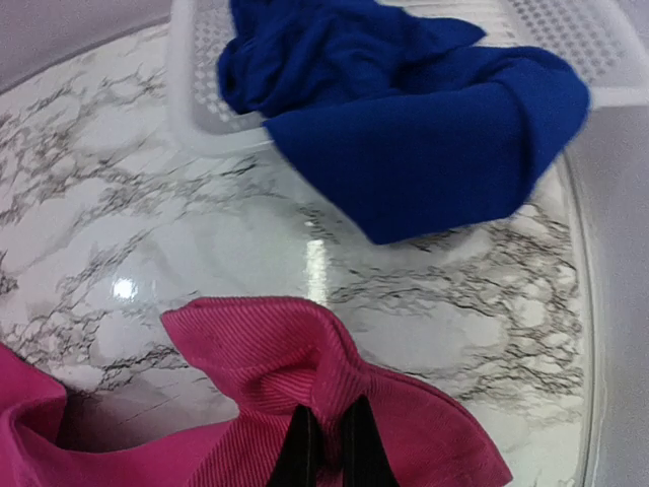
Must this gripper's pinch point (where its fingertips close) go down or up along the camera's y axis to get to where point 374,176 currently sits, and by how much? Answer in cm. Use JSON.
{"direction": "up", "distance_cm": 8.7}

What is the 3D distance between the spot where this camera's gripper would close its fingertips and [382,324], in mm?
157

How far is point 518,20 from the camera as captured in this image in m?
0.27

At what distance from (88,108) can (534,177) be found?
0.44m

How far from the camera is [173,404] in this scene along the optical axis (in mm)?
248

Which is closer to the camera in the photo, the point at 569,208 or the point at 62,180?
the point at 569,208

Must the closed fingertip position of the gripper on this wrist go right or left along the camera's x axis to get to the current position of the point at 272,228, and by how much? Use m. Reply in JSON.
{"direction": "left", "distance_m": 0.035}

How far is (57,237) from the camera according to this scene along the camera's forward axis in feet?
0.98

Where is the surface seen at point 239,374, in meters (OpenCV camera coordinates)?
(-0.026, 0.046, 0.112)

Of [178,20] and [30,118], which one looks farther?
[30,118]

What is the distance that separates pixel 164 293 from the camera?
269 millimetres

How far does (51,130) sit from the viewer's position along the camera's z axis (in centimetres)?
33.7

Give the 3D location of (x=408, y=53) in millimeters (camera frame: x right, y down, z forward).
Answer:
(66, -135, 221)

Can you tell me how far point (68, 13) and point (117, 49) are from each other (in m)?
0.10

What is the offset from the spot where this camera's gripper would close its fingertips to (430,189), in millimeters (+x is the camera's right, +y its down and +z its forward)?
(65, -82, 101)

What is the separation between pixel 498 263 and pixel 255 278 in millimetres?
187

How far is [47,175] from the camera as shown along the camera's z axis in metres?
0.32

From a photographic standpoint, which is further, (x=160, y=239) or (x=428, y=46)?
(x=160, y=239)

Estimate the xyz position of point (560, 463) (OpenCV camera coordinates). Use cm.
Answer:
(20.0, 18.1, 19.7)

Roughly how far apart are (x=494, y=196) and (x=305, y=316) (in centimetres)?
15.0

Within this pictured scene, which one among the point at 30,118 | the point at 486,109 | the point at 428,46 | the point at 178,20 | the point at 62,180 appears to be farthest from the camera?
the point at 30,118

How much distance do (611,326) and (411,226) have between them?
20.4 centimetres

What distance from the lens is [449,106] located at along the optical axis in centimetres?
15.6

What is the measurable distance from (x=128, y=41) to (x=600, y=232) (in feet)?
1.82

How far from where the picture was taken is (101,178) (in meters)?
0.30

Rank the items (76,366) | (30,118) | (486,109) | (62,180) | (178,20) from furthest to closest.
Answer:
1. (30,118)
2. (62,180)
3. (76,366)
4. (178,20)
5. (486,109)

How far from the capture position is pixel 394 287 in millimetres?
248
